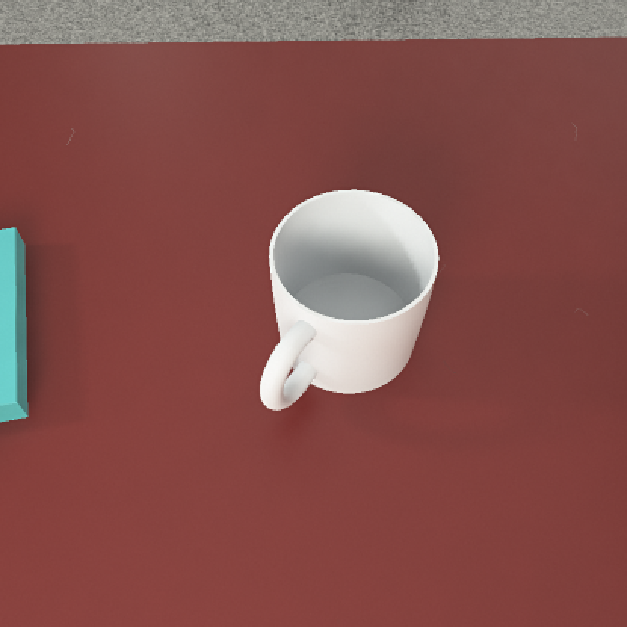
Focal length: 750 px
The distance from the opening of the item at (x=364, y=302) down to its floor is 2.3 inches.
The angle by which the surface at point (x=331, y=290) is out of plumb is 90°.
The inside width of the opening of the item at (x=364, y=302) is 2.7 inches.
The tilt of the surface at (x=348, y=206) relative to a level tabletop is 89°.
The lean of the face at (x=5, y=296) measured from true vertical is 90°.
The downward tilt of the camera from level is 57°.
